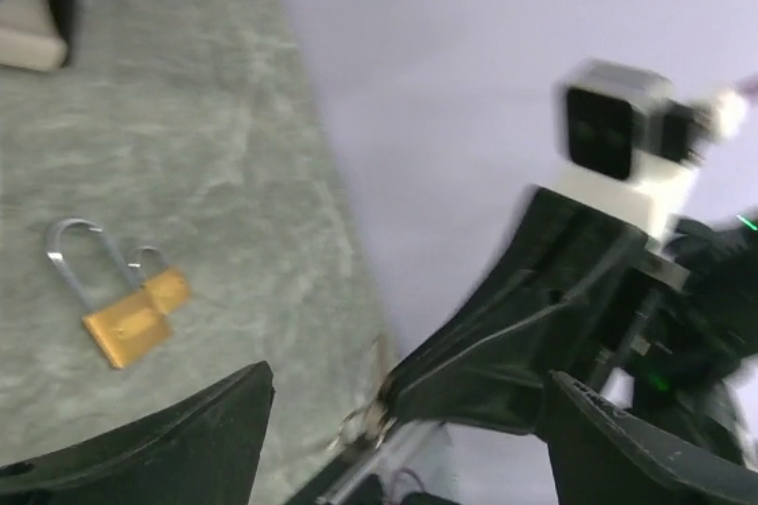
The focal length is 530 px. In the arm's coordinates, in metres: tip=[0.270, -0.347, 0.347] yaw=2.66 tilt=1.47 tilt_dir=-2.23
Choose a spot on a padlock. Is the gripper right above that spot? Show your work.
Padlock: pixel (128, 327)
Spot straight below the gripper: left of the image
Gap right in the image ~ 0.080 m
Gap up in the image ~ 0.128 m
Image right, in the arm's axes = (cos(yaw), sin(yaw)) = (cos(2.66), sin(2.66)) = (-0.886, 0.463)
Image up, in the arm's axes = (-sin(yaw), cos(yaw)) = (-0.463, -0.886)
Move = gap right * image right + gap up * image up = 0.080 * (-0.886, 0.463) + 0.128 * (-0.463, -0.886) = (-0.130, -0.076) m
Target = tip + move = (0.270, -0.347) + (-0.130, -0.076) = (0.140, -0.423) m
Length of the move = sqrt((-0.130)**2 + (-0.076)**2) = 0.151 m
Lined up (within 0.02 m)? 0.151 >= 0.02, so no
